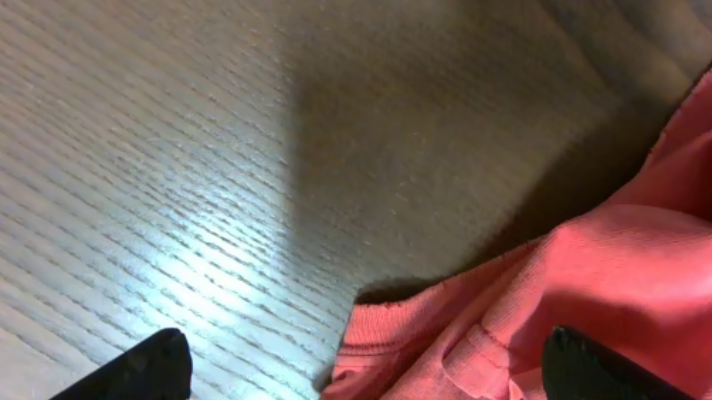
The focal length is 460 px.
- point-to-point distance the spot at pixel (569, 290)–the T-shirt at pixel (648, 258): 24 mm
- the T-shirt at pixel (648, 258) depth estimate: 134 mm
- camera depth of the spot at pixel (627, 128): 154 mm
